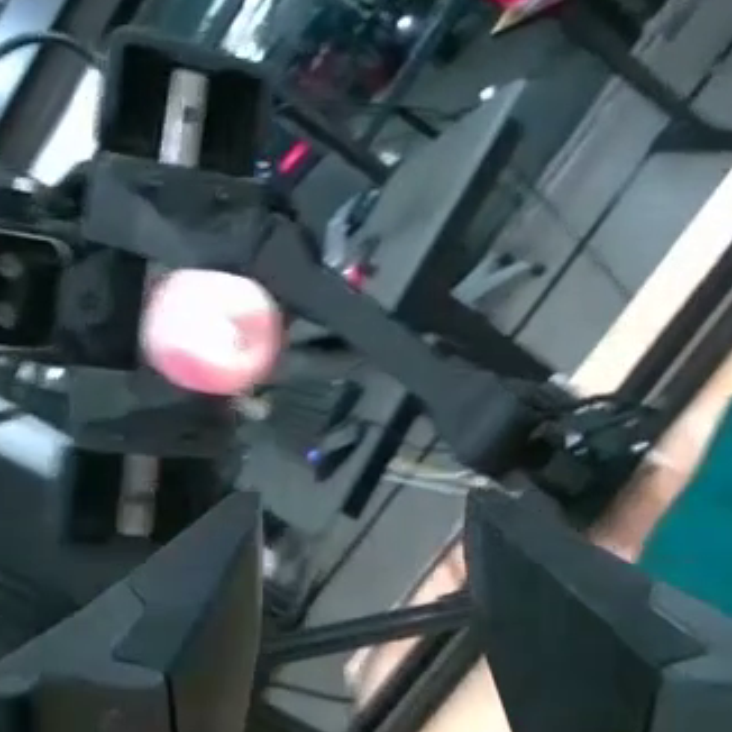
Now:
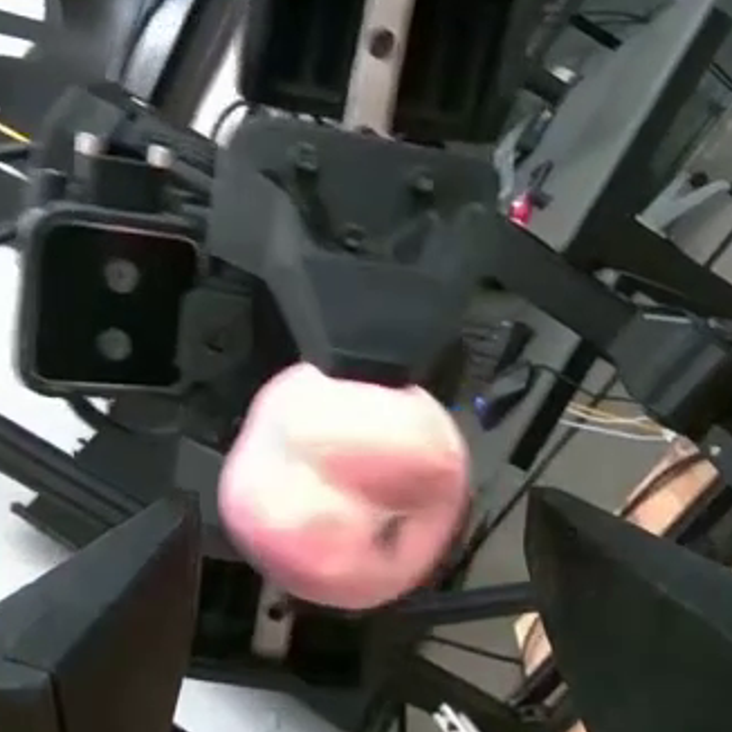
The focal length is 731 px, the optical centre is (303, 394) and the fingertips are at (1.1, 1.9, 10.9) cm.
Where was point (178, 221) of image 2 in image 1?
[46, 228]
